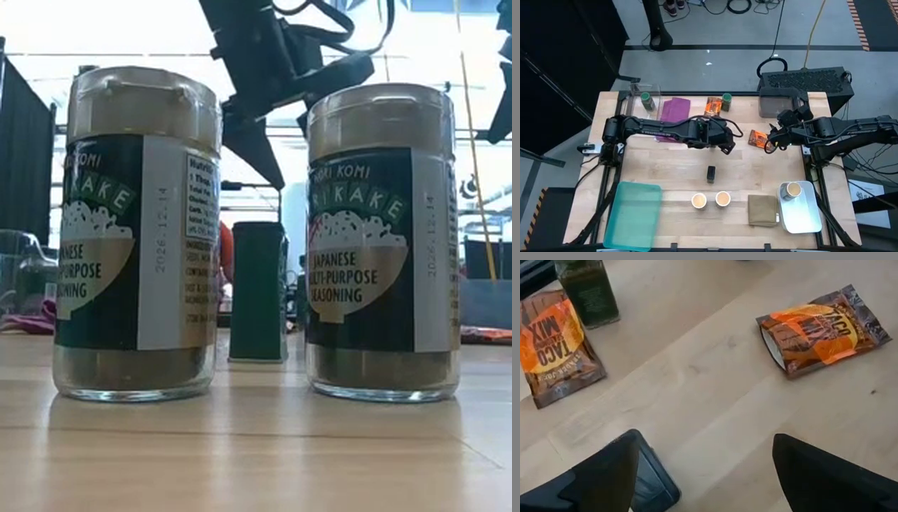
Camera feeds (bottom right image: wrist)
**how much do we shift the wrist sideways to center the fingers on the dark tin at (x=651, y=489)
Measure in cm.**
left: 2.7 cm

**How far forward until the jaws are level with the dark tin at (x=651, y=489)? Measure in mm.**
46 mm

